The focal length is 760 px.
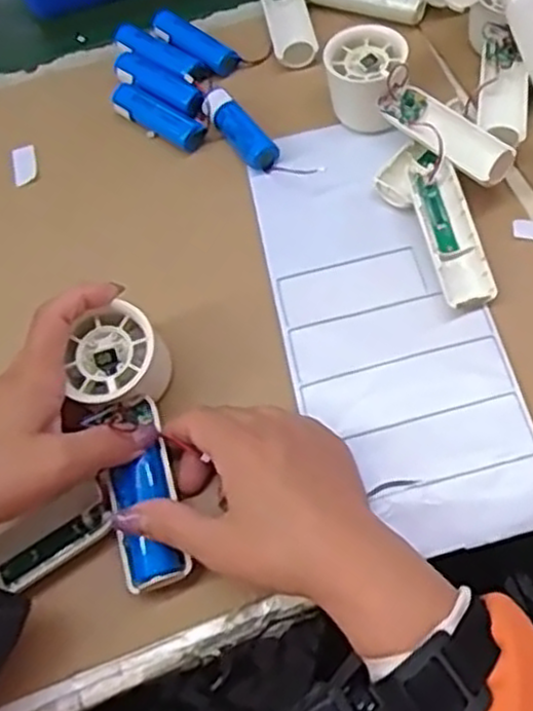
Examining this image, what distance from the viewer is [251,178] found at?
0.522 m

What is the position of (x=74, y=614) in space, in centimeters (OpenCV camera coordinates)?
(-9.6, 13.0, 43.4)

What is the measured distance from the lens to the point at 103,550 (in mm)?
440

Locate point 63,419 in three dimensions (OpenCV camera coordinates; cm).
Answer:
(-10.3, 3.0, 41.9)

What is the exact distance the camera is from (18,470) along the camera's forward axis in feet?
1.233

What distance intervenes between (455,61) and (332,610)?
40.4cm

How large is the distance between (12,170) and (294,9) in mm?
246

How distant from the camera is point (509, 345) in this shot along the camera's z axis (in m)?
0.446

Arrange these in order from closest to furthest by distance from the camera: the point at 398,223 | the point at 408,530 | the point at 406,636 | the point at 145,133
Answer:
the point at 406,636, the point at 408,530, the point at 398,223, the point at 145,133

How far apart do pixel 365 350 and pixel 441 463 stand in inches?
3.24

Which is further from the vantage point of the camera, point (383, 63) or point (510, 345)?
point (383, 63)

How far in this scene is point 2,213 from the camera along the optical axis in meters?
0.560

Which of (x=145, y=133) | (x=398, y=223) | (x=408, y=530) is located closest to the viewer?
(x=408, y=530)

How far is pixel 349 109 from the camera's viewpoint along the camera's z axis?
0.512 m

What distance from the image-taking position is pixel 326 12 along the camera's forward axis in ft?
1.879

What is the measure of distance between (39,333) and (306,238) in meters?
0.177

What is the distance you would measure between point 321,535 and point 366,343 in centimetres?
13.9

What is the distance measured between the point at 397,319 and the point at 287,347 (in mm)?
71

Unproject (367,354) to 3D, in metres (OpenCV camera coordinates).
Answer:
(0.062, -0.001, 0.464)

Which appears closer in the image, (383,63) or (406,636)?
(406,636)

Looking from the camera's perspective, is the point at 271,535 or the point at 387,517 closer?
the point at 271,535

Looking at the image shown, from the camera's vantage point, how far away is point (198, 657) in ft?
1.377

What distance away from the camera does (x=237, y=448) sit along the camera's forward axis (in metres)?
0.388
